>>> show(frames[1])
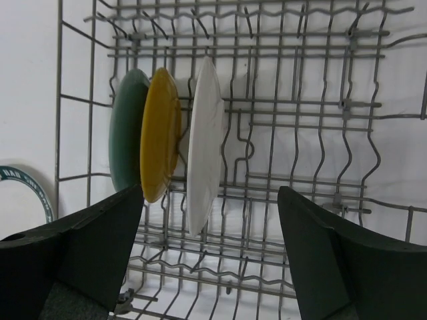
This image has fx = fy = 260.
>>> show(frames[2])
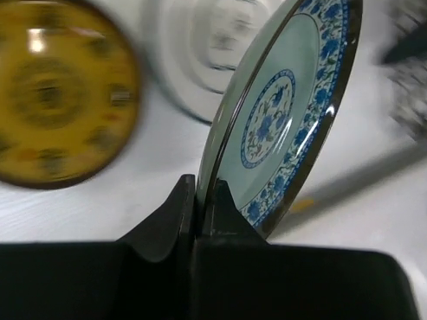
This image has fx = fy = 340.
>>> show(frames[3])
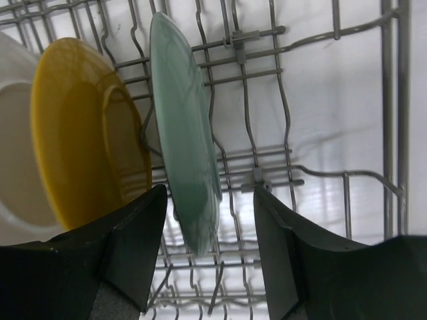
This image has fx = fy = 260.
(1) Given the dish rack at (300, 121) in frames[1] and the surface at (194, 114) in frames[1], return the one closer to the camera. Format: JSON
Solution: {"estimate": "surface at (194, 114) in frames[1]"}
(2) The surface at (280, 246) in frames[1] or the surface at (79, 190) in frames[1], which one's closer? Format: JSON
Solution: {"estimate": "surface at (280, 246) in frames[1]"}
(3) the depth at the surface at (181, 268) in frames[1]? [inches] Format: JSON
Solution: {"estimate_in": 14.8}
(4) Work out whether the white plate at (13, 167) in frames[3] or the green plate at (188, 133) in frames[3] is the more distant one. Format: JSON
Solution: {"estimate": "white plate"}
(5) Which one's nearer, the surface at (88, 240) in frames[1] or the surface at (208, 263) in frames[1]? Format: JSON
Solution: {"estimate": "surface at (88, 240) in frames[1]"}
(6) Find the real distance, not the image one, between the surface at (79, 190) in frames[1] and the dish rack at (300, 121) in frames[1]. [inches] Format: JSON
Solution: {"estimate_in": 13.4}
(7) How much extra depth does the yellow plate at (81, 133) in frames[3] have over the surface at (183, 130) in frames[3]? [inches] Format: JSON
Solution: {"estimate_in": 0.9}
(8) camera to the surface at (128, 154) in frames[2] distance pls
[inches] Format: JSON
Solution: {"estimate_in": 12.6}
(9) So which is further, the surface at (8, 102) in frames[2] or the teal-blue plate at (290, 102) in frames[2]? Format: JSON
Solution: {"estimate": "surface at (8, 102) in frames[2]"}
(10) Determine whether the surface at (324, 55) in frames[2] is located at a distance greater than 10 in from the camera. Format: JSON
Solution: {"estimate": false}
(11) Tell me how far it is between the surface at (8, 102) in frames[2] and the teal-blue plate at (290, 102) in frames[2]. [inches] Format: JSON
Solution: {"estimate_in": 8.1}
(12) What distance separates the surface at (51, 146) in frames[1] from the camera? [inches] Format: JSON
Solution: {"estimate_in": 16.0}
